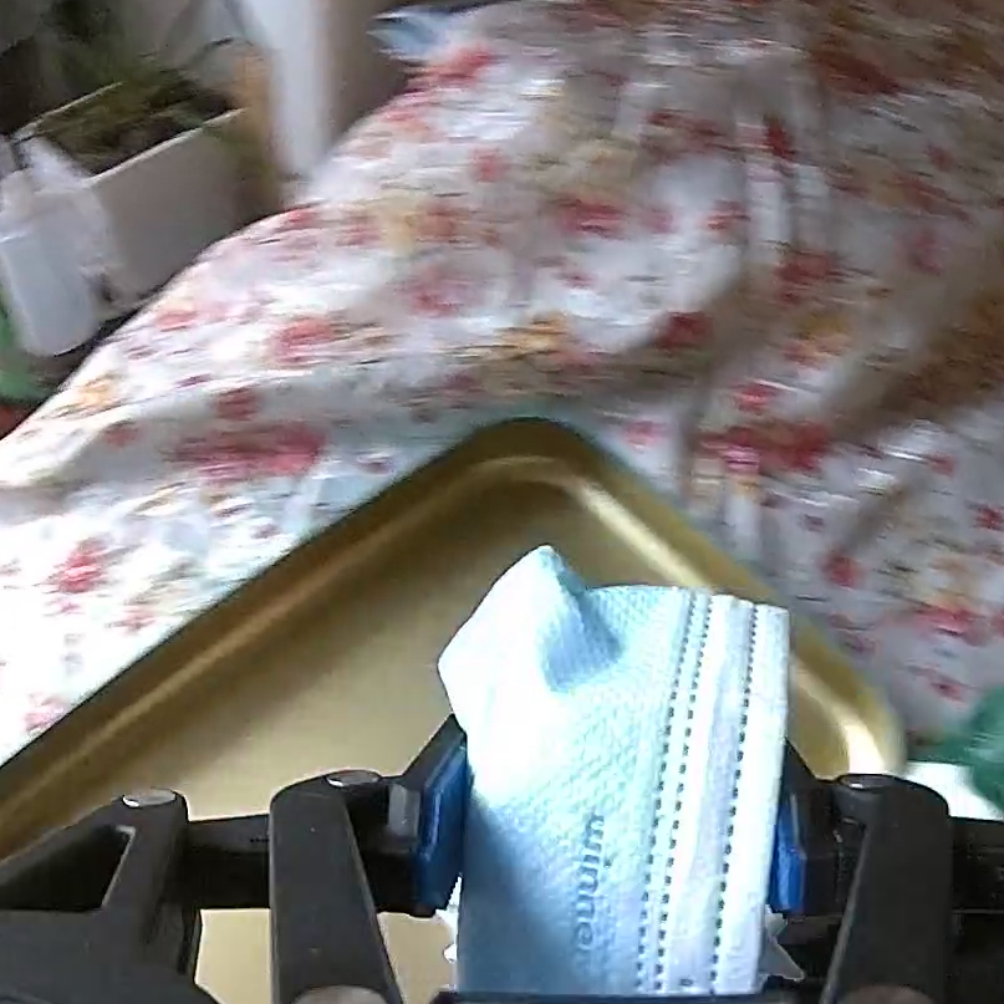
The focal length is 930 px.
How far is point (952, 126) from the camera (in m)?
0.40
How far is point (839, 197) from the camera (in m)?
0.36
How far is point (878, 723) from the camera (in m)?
0.29
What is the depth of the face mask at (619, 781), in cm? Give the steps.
Physical size ≈ 4.2 cm
Edge pixels: (466, 767), (782, 797)
Size in the image = √((782 − 466)² + (797 − 767)²) = 317 px
Distance = focal length × physical size ÷ size in the image = 930 × 4.2 ÷ 317 = 12.3 cm
